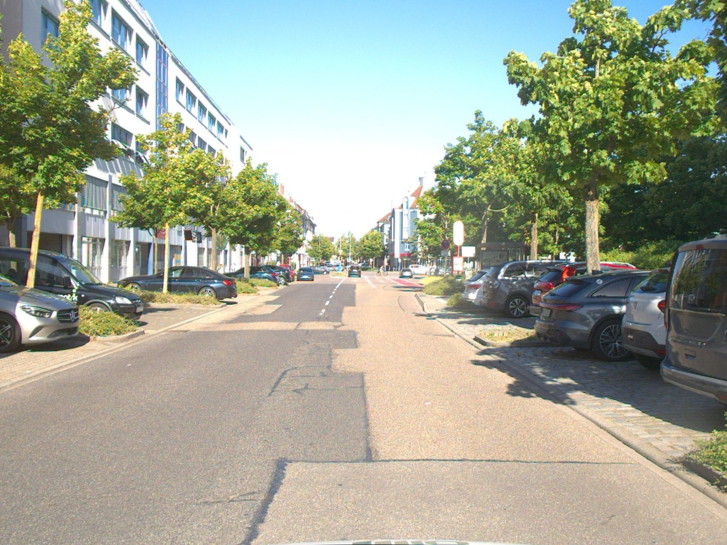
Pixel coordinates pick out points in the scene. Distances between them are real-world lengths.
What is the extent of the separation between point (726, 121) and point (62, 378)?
8569 millimetres

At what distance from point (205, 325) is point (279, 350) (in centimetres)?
610

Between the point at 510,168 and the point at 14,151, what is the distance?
1867cm

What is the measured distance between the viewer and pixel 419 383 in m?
9.57

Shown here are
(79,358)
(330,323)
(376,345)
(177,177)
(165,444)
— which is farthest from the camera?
(177,177)

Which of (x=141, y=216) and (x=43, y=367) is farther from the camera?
(x=141, y=216)

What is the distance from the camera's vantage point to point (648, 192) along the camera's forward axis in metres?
43.3

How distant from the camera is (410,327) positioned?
18.4 m

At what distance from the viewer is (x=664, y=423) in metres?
7.23

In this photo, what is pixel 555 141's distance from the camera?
14.1 meters

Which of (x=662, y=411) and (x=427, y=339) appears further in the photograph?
(x=427, y=339)

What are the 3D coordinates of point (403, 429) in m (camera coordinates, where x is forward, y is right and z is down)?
(6.88, 0.38, 1.41)

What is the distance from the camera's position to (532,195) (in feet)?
88.5

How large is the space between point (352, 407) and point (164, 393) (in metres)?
2.32

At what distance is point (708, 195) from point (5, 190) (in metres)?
34.9

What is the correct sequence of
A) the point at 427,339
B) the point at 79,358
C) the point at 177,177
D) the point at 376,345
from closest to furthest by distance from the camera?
the point at 79,358 → the point at 376,345 → the point at 427,339 → the point at 177,177

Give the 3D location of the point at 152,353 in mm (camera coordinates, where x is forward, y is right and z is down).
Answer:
(12704, -3633, 1336)

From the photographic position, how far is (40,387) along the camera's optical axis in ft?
30.9

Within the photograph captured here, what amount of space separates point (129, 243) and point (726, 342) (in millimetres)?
49960

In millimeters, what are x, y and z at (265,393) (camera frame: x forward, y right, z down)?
(8640, -1157, 1356)

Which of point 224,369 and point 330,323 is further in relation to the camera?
point 330,323

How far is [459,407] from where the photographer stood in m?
8.10

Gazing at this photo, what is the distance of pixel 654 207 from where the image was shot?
4396 cm
